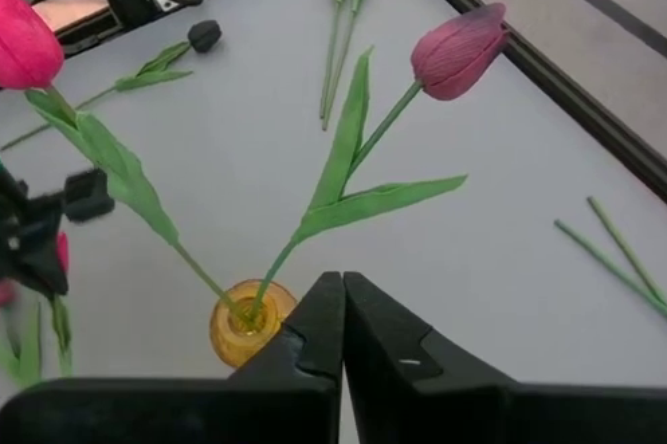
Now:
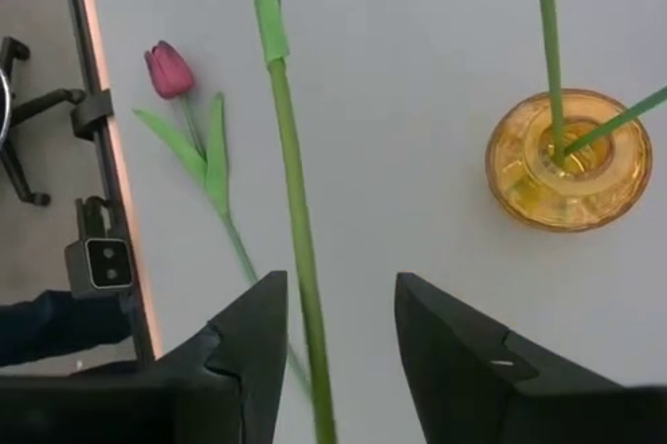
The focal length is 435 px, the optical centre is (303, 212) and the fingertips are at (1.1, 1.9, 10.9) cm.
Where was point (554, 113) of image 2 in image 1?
[228, 304]
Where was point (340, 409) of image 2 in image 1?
out of view
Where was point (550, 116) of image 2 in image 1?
[227, 307]
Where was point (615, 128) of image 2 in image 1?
[261, 298]
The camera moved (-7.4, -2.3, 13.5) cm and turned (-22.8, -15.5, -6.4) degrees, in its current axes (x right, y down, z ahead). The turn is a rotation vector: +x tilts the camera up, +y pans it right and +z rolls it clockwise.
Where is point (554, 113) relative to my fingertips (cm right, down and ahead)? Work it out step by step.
In image 1: (228, 304)
Lens distortion: small
Without the rotation = (228, 304) rotated by (22.8, 15.5, 6.4) degrees = (348, 126)
Parallax in x = 348 − 554 = -206 px
Pixels from centre = 348 − 303 = 45 px
Depth = (focal length × move right − pixels from centre × move ahead) ÷ parallax = (435 × (-7.4) − 45 × 13.5) ÷ (-206) = (-3219 − 607.5) ÷ (-206) = -3826.5 ÷ (-206) = 18.6 cm
Right of the camera = (x − centre x) × depth ÷ focal length = (554 − 303) × 18.6 ÷ 435 = 10.7 cm
Down from the camera = (y − centre y) × depth ÷ focal length = (113 − 212) × 18.6 ÷ 435 = -4.2 cm
Offset = (right, down, depth) − fingertips = (10.7, -4.2, 18.6) − (1.1, 1.9, 10.9) = (9.6, -6.1, 7.7) cm
Between the fingers? no
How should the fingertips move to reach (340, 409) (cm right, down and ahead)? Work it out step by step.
In image 1: out of view, so can't triangulate
Estimated depth ≈ 31.6 cm
Right of the camera = (x − centre x) × depth ÷ focal length = (340 − 303) × 31.6 ÷ 435 = 2.7 cm
Down from the camera = (y − centre y) × depth ÷ focal length = (409 − 212) × 31.6 ÷ 435 = 14.3 cm
Offset = (right, down, depth) − fingertips = (2.7, 14.3, 31.6) − (1.1, 1.9, 10.9) = (1.6, 12.4, 20.7) cm
Between the fingers? no
